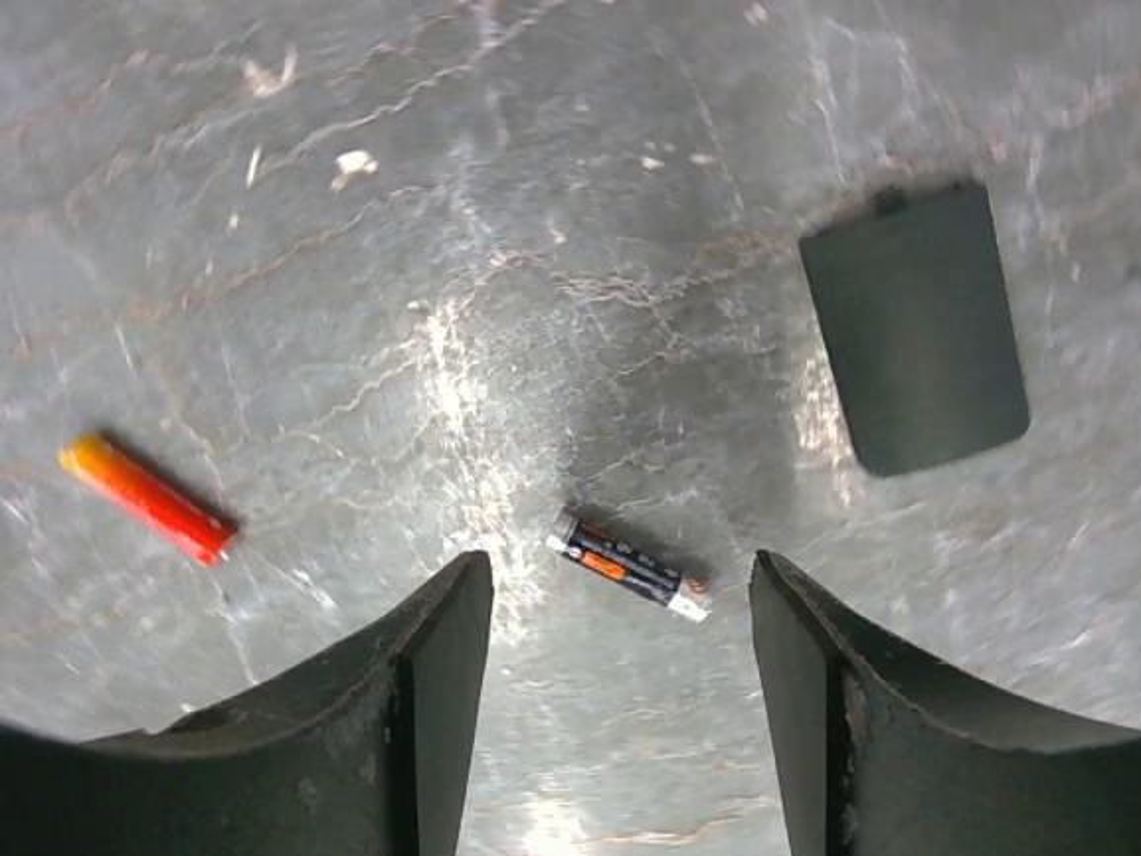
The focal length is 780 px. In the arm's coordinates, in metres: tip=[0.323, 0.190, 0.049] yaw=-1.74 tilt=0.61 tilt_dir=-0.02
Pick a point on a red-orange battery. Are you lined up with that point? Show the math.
Red-orange battery: at (89, 459)
Where the gripper would land if lowered straight down: (634, 505)
Gap right in the picture ≈ -0.131 m
Gap up in the picture ≈ 0.011 m
Picture right, in the arm's axes = (cos(yaw), sin(yaw)) = (cos(-1.74), sin(-1.74)) = (-0.168, -0.986)
Picture up, in the arm's axes = (-sin(yaw), cos(yaw)) = (0.986, -0.168)
Move = gap right * picture right + gap up * picture up = -0.131 * (-0.168, -0.986) + 0.011 * (0.986, -0.168) = (0.033, 0.127) m
Target = tip + move = (0.323, 0.190) + (0.033, 0.127) = (0.356, 0.317) m
Length of the move = sqrt(0.033^2 + 0.127^2) = 0.131 m
Lined up (within 0.02 m)? 0.131 >= 0.02, so no
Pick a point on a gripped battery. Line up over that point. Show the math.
Gripped battery: at (586, 544)
Where the gripper would land if lowered straight down: (634, 505)
Gap right in the picture ≈ -0.012 m
Gap up in the picture ≈ -0.009 m
Picture right, in the arm's axes = (cos(yaw), sin(yaw)) = (cos(-1.74), sin(-1.74)) = (-0.168, -0.986)
Picture up, in the arm's axes = (-sin(yaw), cos(yaw)) = (0.986, -0.168)
Move = gap right * picture right + gap up * picture up = -0.012 * (-0.168, -0.986) + (-0.009) * (0.986, -0.168) = (-0.007, 0.013) m
Target = tip + move = (0.323, 0.190) + (-0.007, 0.013) = (0.316, 0.203) m
Length of the move = sqrt((-0.007)^2 + 0.013^2) = 0.015 m
Lined up before moving (within 0.02 m)? 0.015 < 0.02, so yes
